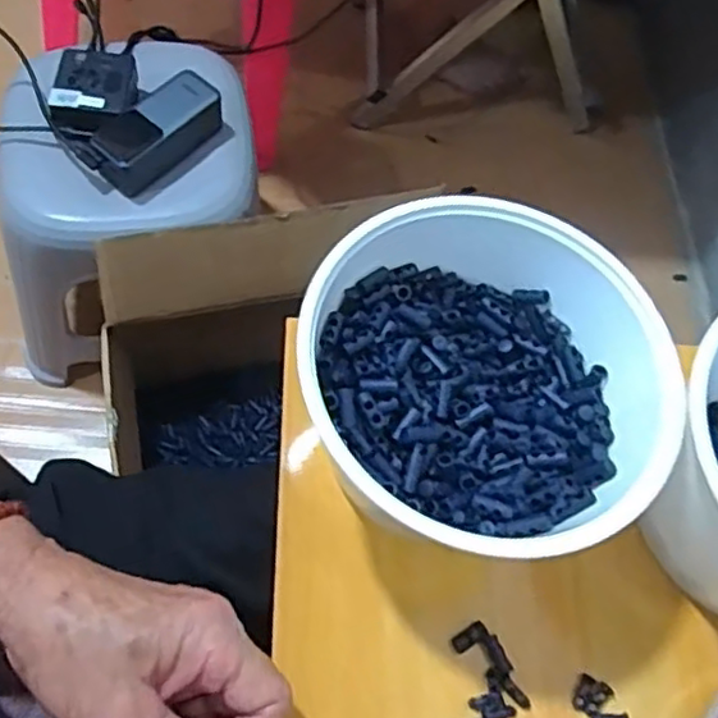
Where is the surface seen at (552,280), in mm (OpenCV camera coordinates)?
(98, -42, 418)

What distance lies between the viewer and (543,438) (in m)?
0.396

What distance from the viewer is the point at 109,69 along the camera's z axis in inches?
28.93

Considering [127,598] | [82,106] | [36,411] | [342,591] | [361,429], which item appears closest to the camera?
[127,598]

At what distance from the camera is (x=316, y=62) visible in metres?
1.159

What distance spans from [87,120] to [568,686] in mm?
610

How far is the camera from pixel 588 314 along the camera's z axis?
1.367ft

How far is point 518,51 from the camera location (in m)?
1.313

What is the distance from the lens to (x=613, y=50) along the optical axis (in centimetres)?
131.2

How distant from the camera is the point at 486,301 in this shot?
430 millimetres

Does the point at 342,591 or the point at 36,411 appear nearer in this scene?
the point at 342,591

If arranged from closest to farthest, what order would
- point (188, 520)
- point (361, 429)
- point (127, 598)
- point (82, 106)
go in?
point (127, 598) < point (361, 429) < point (188, 520) < point (82, 106)

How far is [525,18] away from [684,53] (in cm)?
26.2

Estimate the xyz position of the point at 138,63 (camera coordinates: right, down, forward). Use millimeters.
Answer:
(-222, -298, 746)

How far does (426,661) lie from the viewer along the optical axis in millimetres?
417

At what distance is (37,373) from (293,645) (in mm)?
665

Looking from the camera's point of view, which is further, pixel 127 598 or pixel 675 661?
pixel 675 661

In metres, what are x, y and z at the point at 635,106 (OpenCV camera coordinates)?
(0.428, -0.398, 1.257)

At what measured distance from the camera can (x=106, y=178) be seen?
0.705 metres

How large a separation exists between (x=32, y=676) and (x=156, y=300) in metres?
0.484

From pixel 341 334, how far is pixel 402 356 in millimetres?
35

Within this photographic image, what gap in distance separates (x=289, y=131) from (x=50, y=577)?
0.934 meters

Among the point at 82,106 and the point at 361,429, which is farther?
the point at 82,106
